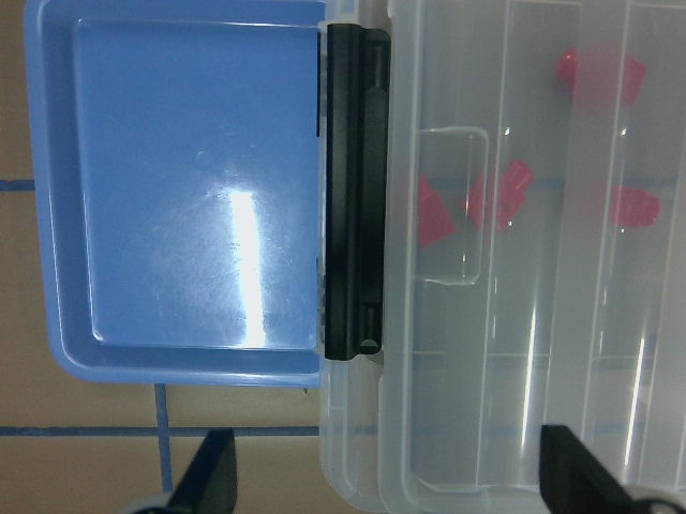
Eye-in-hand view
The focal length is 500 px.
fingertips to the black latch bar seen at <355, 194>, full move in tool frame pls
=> Left 7 millimetres; up 81 millimetres; forward 116 millimetres
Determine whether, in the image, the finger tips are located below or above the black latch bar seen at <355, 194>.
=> Below
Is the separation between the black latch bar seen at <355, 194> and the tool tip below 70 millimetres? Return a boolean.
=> False
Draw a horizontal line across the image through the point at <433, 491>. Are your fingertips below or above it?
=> Above
